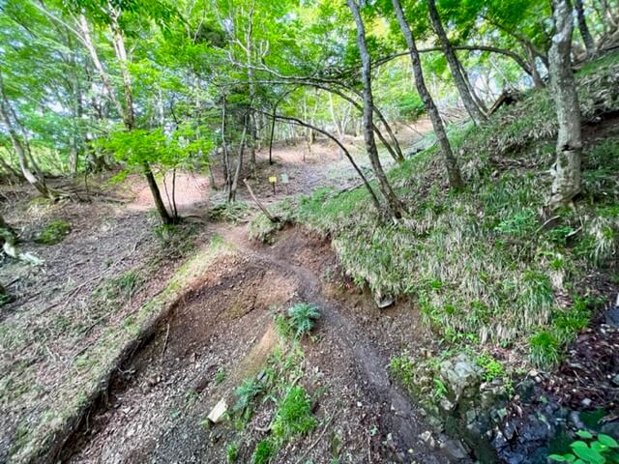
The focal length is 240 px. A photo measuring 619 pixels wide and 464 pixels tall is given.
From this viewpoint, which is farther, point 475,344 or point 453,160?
point 453,160

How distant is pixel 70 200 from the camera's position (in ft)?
33.5

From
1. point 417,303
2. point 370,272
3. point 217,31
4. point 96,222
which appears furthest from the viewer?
point 217,31

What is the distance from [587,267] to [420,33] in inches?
255

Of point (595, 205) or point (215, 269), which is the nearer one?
point (595, 205)

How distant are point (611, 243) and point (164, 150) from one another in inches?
328

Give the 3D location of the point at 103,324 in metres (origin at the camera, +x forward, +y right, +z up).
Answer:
(5.63, -4.88, -2.19)

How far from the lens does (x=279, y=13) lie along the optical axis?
30.6ft

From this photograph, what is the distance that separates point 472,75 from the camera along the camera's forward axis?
1920 centimetres

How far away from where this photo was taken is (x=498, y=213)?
3.69 m

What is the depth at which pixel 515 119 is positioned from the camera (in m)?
5.00

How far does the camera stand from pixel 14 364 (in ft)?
16.0

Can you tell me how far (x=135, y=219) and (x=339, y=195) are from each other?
27.2 ft

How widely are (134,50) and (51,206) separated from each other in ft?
23.1

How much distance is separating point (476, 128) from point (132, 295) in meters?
9.82

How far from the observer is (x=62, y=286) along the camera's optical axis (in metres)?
6.47

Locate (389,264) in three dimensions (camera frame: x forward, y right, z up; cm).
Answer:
(421, 142, -58)

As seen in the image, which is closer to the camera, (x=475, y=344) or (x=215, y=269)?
(x=475, y=344)

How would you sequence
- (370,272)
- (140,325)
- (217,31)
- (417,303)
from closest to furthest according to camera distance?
(417,303)
(370,272)
(140,325)
(217,31)

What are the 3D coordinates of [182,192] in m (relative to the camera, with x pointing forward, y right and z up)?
(12.65, -6.79, 2.09)

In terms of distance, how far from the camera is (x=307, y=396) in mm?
3406

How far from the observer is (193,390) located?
4469 mm

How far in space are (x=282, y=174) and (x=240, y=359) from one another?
11290 mm
